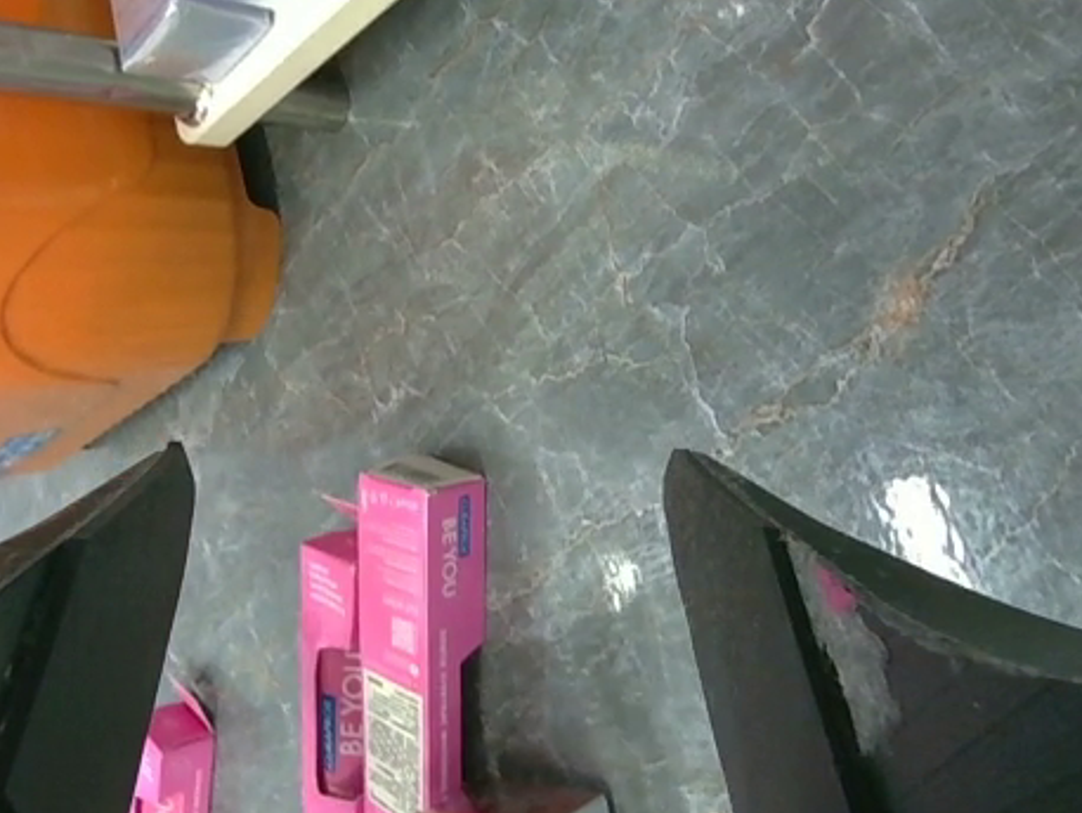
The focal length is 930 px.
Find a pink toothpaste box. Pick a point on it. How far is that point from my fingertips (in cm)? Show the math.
Where the fingertips would meet: pixel (428, 473), depth ≈ 14.9 cm
Pink toothpaste box: pixel (421, 502), depth ≈ 31.8 cm
Forward = object depth − fingertip depth = 31.8 − 14.9 = 16.9 cm
Right of the fingertips ≈ -0.4 cm
Down from the fingertips ≈ 3.3 cm
Straight-line distance = √(forward² + right² + down²) = √(16.9² + (-0.4)² + 3.3²) = 17.2 cm
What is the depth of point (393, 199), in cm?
37.2
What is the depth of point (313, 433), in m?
0.424
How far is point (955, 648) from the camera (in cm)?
7.2
